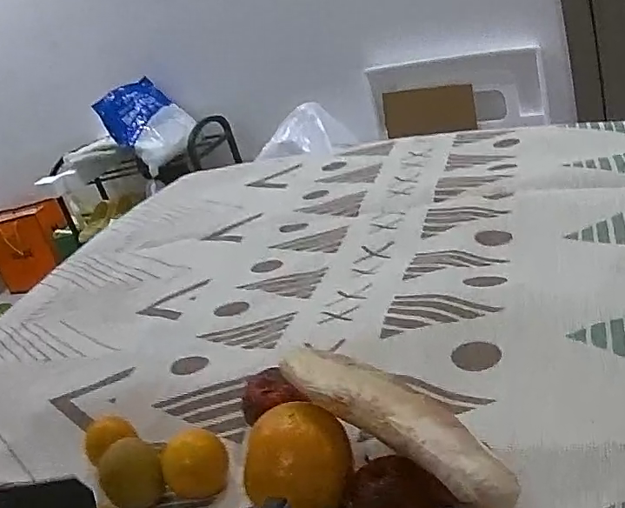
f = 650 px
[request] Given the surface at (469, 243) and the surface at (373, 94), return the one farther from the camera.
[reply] surface at (373, 94)
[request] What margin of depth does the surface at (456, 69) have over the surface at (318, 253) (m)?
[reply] 1.24
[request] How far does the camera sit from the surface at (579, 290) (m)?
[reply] 0.25
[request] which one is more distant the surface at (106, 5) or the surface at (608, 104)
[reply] surface at (106, 5)
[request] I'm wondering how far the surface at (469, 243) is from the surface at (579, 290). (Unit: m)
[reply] 0.07
